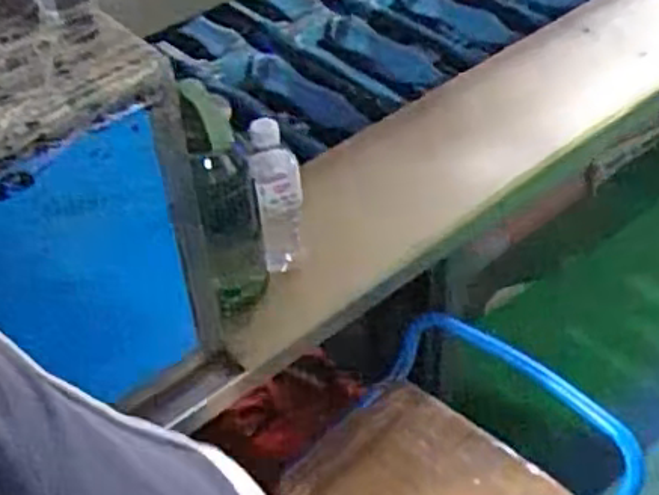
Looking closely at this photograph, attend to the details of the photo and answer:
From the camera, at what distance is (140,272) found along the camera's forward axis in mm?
875

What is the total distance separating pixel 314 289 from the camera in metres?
1.227

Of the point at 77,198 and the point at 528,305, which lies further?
the point at 528,305

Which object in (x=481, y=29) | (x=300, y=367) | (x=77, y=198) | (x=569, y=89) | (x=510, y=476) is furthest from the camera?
(x=481, y=29)

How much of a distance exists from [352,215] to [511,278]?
99.0 cm

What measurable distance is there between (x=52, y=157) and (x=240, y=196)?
296 millimetres

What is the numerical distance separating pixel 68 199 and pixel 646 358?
159.0 centimetres

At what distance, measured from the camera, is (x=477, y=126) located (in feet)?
4.197

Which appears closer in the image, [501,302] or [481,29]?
[481,29]

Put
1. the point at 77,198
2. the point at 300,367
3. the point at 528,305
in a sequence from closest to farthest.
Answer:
the point at 77,198
the point at 300,367
the point at 528,305

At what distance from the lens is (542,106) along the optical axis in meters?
1.313

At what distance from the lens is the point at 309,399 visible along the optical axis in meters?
1.517

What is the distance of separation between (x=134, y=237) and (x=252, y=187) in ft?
0.670

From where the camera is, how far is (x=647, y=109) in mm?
1397

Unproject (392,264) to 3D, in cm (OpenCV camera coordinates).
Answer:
(8.7, 2.4, 120.1)

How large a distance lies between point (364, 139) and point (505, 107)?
0.697 ft

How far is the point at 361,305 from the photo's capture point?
3.623 feet

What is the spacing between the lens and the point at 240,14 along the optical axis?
1840 millimetres

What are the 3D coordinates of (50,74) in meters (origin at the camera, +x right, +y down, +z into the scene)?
(-0.250, -0.155, 0.778)

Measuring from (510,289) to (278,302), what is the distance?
3.326 feet

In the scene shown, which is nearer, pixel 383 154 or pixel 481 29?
pixel 383 154

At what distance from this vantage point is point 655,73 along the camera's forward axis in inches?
55.47

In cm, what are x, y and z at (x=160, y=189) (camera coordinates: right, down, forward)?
(-16.5, -5.7, 85.1)
